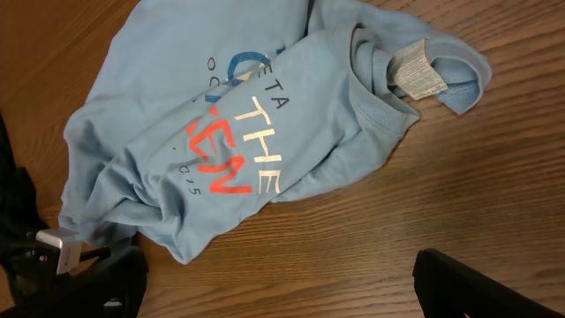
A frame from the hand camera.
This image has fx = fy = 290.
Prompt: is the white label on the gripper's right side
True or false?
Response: True

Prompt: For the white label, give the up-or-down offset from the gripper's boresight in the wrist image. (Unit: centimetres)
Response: Shift 3.9 cm up to line up.

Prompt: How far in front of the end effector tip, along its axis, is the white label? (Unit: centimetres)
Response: Approx. 13.4 cm.

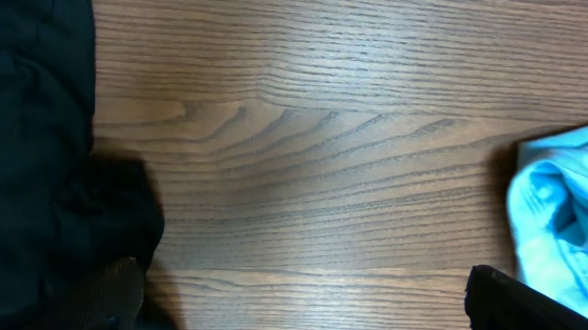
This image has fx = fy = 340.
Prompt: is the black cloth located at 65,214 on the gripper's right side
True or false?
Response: False

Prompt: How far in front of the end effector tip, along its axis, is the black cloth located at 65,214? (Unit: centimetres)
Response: Approx. 9.5 cm.

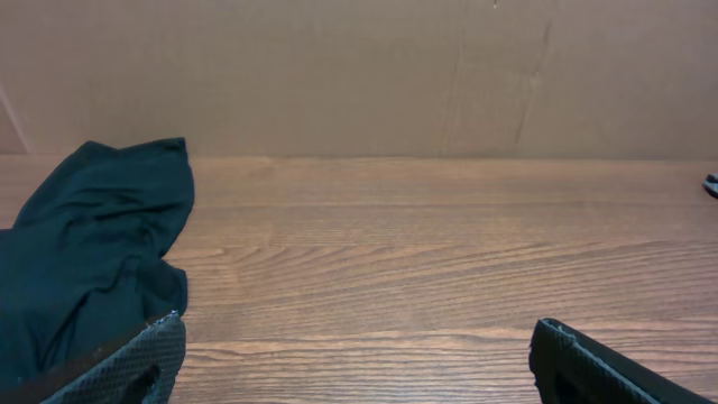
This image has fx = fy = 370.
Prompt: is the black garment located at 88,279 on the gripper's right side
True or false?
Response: False

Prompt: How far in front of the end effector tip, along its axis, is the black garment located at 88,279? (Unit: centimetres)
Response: Approx. 16.9 cm.

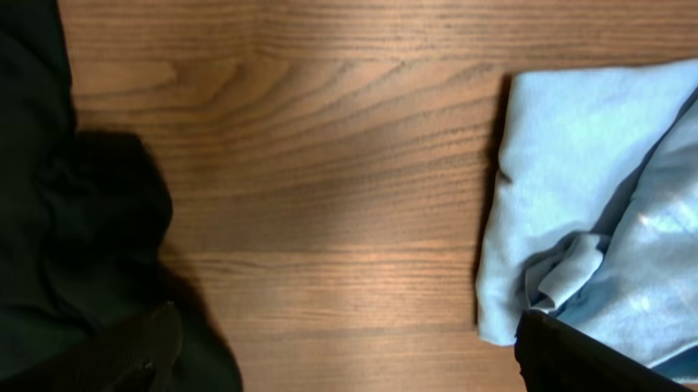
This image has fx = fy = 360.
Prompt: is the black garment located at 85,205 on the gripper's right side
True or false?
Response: False

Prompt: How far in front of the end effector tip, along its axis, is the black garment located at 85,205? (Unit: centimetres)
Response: Approx. 10.2 cm.

